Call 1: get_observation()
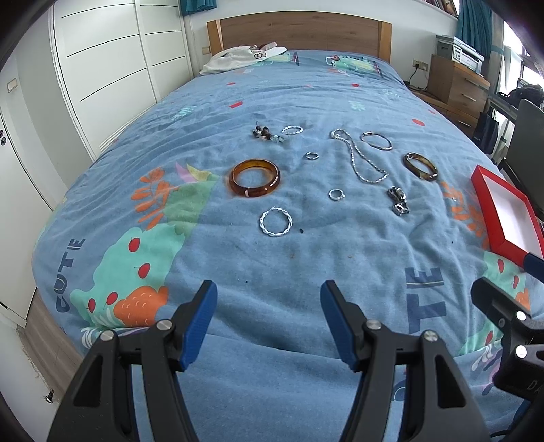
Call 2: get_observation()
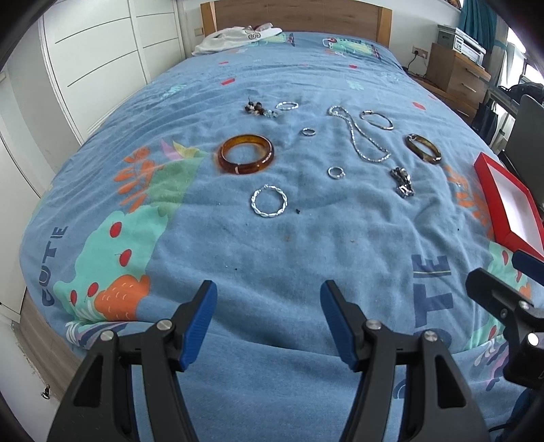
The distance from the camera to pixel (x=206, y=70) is 59 cm.
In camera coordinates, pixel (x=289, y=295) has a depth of 17 cm.
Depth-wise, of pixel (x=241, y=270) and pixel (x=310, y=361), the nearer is pixel (x=310, y=361).
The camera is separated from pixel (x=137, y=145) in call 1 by 46 cm.
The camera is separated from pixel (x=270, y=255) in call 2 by 19 cm.
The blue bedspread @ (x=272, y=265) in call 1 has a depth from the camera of 22 cm.
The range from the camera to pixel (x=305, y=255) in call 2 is 19 cm.
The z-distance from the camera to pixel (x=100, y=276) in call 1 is 23 cm.
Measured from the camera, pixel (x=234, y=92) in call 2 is 39 cm away.
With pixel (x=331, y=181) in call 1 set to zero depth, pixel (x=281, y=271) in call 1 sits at -7 cm.
